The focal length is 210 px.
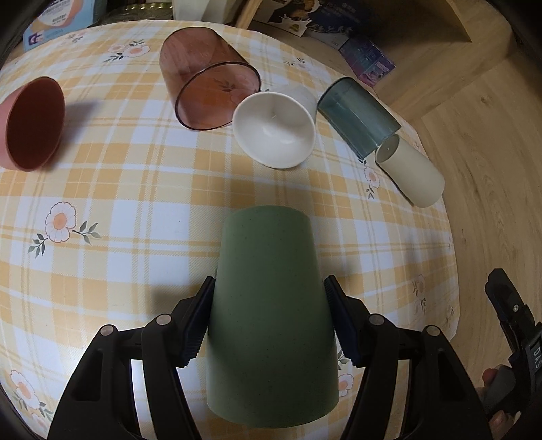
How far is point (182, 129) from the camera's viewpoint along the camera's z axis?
148mm

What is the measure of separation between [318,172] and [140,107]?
0.181 m

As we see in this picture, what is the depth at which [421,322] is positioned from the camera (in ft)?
0.706

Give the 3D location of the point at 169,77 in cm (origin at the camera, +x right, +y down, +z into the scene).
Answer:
(-7.9, -11.7, 12.0)

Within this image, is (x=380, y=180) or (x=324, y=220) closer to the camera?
(x=324, y=220)

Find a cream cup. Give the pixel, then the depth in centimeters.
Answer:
(412, 176), 22.7 centimeters

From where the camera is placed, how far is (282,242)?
9.3 centimetres

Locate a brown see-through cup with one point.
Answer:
(207,78)

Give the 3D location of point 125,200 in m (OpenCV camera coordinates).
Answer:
(-0.097, -0.017, 0.115)

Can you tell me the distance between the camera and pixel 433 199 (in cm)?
23.0

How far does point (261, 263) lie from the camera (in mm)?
87

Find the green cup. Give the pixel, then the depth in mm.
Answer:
[271,264], 86 mm

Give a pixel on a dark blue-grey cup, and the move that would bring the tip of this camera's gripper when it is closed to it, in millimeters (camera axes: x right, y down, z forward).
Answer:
(359,117), offset (102, -157, 67)

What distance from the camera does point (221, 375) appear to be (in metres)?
0.064

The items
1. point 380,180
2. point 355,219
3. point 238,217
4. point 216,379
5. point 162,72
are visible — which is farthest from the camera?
point 380,180

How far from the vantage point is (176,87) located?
0.110 meters

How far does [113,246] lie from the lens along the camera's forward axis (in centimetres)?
10.5

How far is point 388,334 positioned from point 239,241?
0.074 m

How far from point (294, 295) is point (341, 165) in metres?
0.181

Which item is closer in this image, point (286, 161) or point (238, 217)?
point (238, 217)

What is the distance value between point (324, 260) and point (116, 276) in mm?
156

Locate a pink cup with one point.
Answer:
[32, 124]

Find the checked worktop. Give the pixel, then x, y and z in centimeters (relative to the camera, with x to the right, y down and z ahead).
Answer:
(136,203), at (-8.9, -1.4, 11.8)
